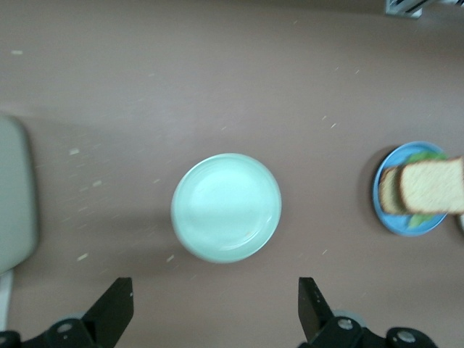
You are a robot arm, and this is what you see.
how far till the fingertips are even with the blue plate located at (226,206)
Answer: Estimated 36.8 centimetres.
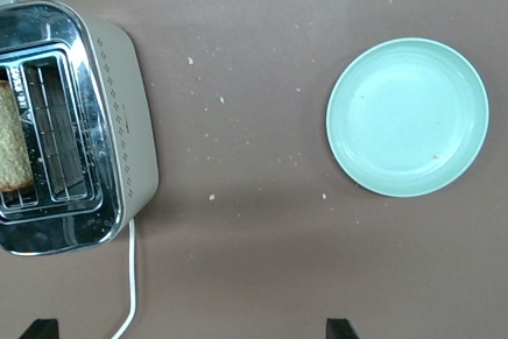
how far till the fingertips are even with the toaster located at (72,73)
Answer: Estimated 27.4 centimetres.
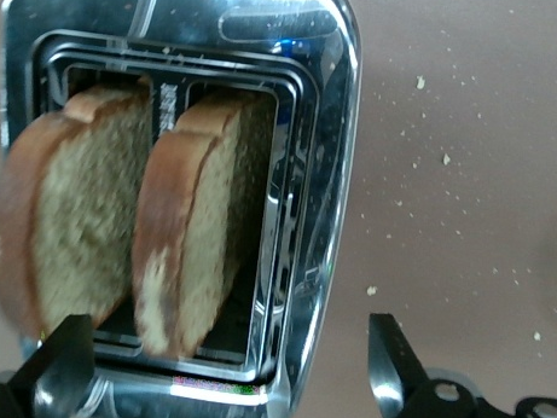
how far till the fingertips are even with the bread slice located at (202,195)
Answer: Estimated 0.8 centimetres.
